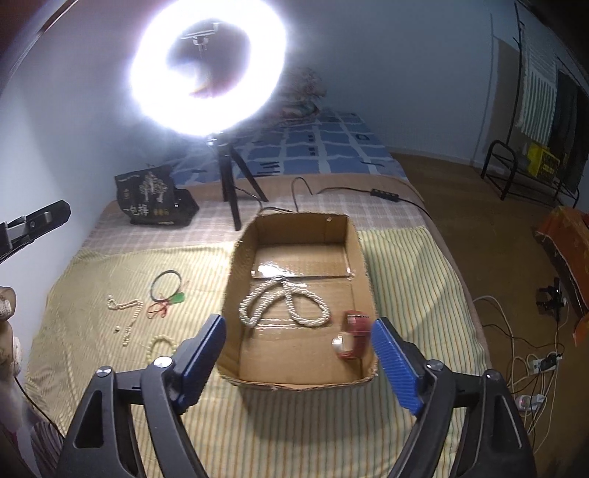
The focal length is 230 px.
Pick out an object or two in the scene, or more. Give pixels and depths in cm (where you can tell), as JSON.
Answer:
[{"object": "dark bangle", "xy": [166, 282]}, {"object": "yellow striped blanket", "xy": [405, 278], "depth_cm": 33.4}, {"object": "cardboard box", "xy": [235, 278], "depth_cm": 30.0}, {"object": "black printed bag", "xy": [153, 198], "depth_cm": 44.1}, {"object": "red watch", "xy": [353, 333], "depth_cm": 22.5}, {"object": "long pearl necklace", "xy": [290, 304]}]

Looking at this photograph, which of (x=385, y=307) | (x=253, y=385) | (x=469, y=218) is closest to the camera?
(x=253, y=385)

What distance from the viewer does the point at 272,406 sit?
0.748ft

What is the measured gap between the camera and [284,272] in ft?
1.17

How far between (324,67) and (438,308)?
1.55 m

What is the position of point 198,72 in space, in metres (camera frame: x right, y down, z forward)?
(-0.169, -0.317, 0.268)

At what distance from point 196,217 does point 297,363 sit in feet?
1.34

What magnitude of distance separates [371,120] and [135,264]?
1.66 meters

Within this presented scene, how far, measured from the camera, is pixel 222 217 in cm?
49.0

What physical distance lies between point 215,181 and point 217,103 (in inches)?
13.52

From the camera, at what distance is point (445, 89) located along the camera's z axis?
1.06 m

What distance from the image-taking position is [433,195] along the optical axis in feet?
3.67

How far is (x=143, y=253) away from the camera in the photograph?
421 millimetres

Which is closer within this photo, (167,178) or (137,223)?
(167,178)

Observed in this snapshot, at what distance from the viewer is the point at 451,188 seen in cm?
118.6

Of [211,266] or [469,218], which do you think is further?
[469,218]

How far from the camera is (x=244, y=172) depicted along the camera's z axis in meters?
0.46

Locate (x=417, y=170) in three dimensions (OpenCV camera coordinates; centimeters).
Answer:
(84.2, -59.3, 133.2)
